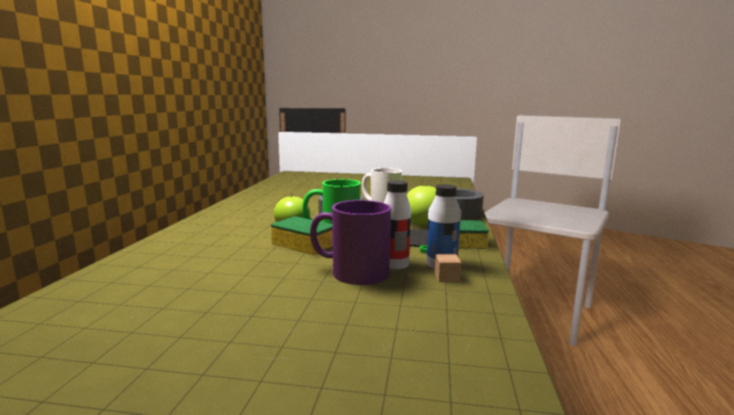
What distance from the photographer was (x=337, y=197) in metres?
0.751

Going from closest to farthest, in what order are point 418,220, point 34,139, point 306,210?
point 34,139, point 306,210, point 418,220

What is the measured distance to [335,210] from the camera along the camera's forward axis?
59.4 cm

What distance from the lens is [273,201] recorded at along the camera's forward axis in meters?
1.064

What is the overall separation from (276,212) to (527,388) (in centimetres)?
54.2

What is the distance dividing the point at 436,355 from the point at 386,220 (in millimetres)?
208

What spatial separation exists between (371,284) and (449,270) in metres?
0.109

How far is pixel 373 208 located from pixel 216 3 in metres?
0.791

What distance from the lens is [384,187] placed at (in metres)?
0.923

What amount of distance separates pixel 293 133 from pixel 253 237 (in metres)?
0.720

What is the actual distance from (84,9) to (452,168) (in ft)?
3.342

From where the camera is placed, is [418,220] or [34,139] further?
[418,220]

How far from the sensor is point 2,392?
37.9cm

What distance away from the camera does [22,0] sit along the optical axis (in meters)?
0.595

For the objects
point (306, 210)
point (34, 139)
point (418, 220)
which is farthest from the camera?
point (418, 220)

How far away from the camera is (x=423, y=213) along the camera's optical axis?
83.9 centimetres

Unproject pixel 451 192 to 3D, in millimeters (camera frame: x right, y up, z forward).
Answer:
(121, 22, 636)

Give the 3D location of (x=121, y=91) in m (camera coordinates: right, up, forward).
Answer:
(-0.438, 0.208, 0.789)

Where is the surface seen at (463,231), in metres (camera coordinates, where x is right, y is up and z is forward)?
(0.161, -0.040, 0.738)

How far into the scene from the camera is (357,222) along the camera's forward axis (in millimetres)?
577

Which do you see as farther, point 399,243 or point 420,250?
point 420,250

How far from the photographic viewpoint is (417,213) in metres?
0.843
